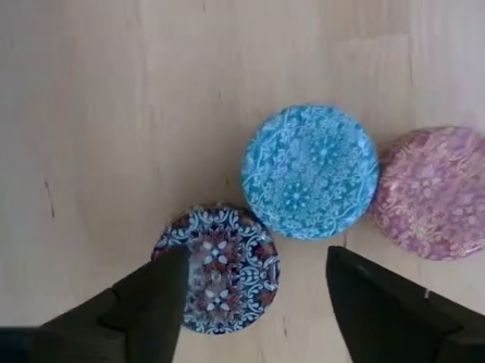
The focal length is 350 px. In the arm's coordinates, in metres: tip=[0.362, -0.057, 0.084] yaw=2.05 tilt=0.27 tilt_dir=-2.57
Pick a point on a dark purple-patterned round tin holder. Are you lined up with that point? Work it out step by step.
Dark purple-patterned round tin holder: at (218, 267)
Where the gripper would land: (249, 233)
Offset right in the picture: about -0.015 m
Offset up in the picture: about -0.015 m
Picture right, in the arm's axes = (cos(yaw), sin(yaw)) = (cos(2.05), sin(2.05)) = (-0.461, 0.887)
Picture up, in the arm's axes = (-sin(yaw), cos(yaw)) = (-0.887, -0.461)
Move = offset right * picture right + offset up * picture up = -0.015 * (-0.461, 0.887) + (-0.015) * (-0.887, -0.461) = (0.020, -0.006) m
New position = tip + move = (0.362, -0.057) + (0.020, -0.006) = (0.382, -0.063) m
Length of the move = sqrt(0.020^2 + (-0.006)^2) = 0.021 m
Lined up (within 0.02 m)? 0.021 >= 0.02, so no
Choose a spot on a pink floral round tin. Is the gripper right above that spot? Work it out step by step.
Pink floral round tin: at (445, 190)
Where the gripper would land: (249, 233)
Offset right in the picture: about 0.087 m
Offset up in the picture: about 0.019 m
Picture right, in the arm's axes = (cos(yaw), sin(yaw)) = (cos(2.05), sin(2.05)) = (-0.461, 0.887)
Picture up, in the arm's axes = (-sin(yaw), cos(yaw)) = (-0.887, -0.461)
Move = offset right * picture right + offset up * picture up = 0.087 * (-0.461, 0.887) + 0.019 * (-0.887, -0.461) = (-0.057, 0.068) m
New position = tip + move = (0.362, -0.057) + (-0.057, 0.068) = (0.305, 0.011) m
Length of the move = sqrt((-0.057)^2 + 0.068^2) = 0.089 m
Lined up (within 0.02 m)? 0.089 >= 0.02, so no
